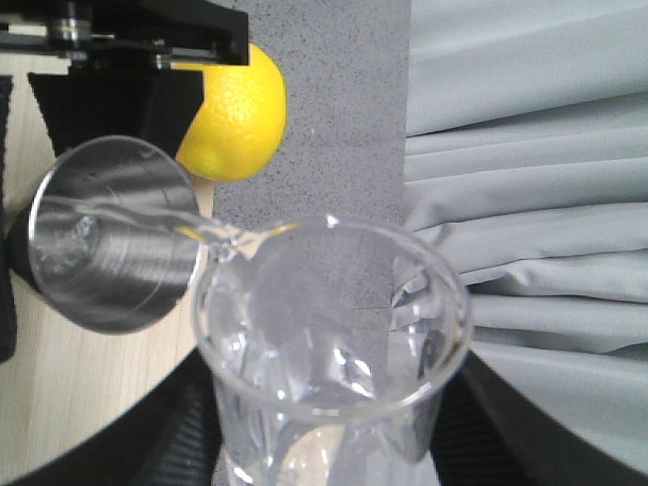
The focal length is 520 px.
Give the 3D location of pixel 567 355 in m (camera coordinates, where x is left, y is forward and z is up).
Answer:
(-0.233, 0.502, -0.107)

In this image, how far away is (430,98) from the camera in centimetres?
61.0

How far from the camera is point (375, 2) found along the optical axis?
55.5cm

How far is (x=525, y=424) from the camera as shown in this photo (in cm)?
7.8

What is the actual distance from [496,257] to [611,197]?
0.396 feet

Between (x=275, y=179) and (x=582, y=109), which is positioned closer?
(x=275, y=179)

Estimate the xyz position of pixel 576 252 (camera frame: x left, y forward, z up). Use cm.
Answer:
(-23.8, 49.1, -0.8)

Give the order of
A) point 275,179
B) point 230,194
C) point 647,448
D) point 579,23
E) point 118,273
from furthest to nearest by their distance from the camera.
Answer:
1. point 579,23
2. point 647,448
3. point 275,179
4. point 230,194
5. point 118,273

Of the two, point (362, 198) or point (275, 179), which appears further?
point (362, 198)

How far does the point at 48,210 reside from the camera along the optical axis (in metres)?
0.12

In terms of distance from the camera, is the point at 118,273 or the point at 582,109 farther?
the point at 582,109

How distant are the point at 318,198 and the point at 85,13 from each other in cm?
35.4

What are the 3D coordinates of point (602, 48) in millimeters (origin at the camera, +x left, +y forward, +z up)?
(-277, 513, 193)

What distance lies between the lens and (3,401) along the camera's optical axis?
0.22 meters

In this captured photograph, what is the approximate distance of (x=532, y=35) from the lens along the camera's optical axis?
1.826ft

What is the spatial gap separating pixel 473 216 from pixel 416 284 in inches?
18.30

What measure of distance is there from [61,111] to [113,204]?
4.0 centimetres

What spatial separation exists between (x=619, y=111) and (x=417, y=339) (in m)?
0.52

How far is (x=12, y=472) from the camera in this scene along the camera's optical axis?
227mm

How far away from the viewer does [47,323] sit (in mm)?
239

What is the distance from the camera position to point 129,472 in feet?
0.22

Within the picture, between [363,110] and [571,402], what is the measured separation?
0.35 metres

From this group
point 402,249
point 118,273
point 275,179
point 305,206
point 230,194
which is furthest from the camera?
point 305,206
